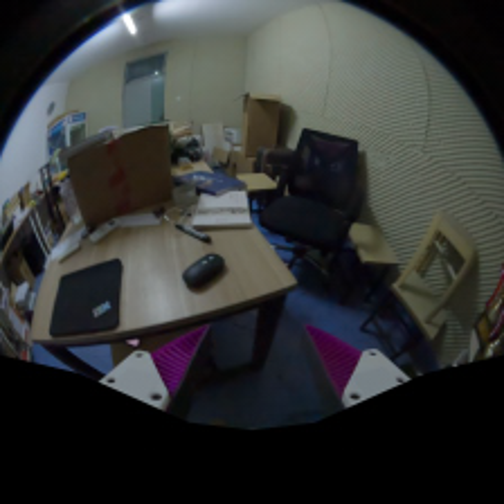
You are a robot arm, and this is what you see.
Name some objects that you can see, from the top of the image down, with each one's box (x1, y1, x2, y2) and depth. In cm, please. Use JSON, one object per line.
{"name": "brown cardboard box", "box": [243, 94, 281, 158], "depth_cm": 176.3}
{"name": "brown cardboard box", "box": [68, 124, 173, 227], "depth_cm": 55.7}
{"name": "black office chair", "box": [261, 128, 364, 277], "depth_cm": 134.3}
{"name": "brown cardboard box", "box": [212, 146, 230, 166], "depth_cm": 274.1}
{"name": "brown cardboard box", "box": [227, 151, 254, 176], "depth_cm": 237.2}
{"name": "wooden stool", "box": [236, 173, 277, 212], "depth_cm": 157.2}
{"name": "open notebook", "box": [191, 191, 252, 227], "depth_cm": 62.3}
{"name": "wooden stool", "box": [349, 223, 398, 302], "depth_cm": 107.2}
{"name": "black computer mouse", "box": [182, 254, 225, 288], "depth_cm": 41.3}

